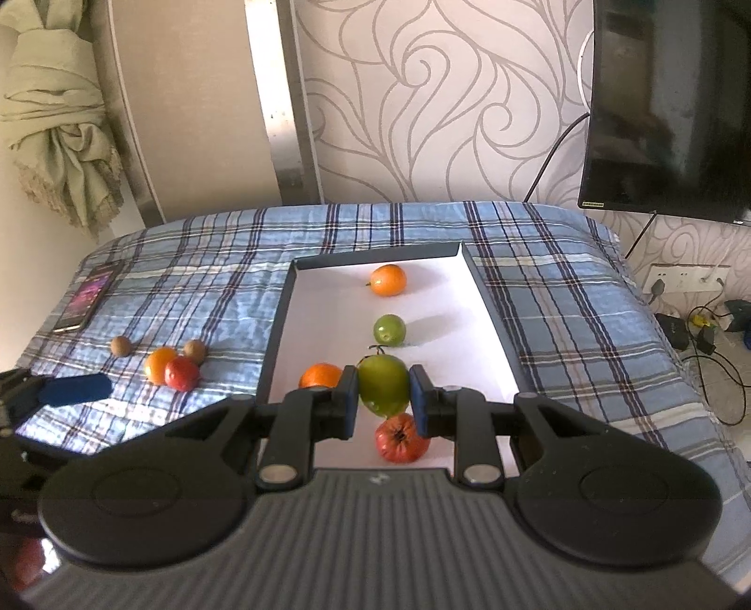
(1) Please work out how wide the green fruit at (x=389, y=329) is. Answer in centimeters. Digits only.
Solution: 2.6
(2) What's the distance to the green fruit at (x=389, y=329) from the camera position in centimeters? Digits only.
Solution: 27.7
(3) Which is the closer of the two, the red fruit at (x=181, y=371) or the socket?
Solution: red fruit
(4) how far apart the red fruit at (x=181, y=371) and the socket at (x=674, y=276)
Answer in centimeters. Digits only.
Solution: 99.2
